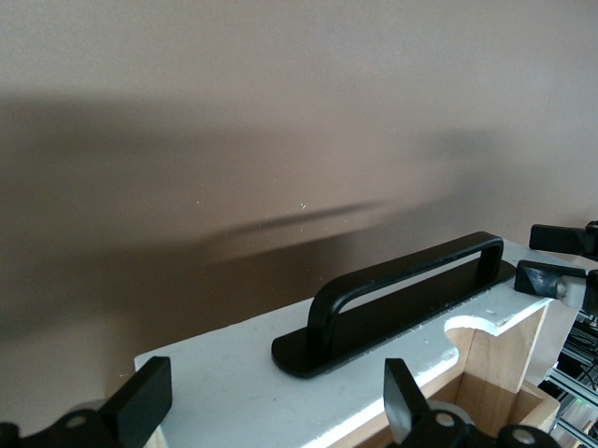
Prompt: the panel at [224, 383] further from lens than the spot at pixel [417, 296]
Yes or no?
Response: No.

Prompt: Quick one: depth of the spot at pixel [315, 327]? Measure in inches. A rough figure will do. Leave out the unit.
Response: 7

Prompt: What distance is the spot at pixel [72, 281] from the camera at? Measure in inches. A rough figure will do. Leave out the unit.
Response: 10

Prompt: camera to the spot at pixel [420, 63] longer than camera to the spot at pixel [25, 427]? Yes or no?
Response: Yes.

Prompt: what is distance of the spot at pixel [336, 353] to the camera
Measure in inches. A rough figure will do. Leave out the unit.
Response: 7

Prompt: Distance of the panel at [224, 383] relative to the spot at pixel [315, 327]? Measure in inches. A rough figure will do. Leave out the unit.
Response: 2

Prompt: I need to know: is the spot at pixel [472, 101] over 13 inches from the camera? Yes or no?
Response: Yes.

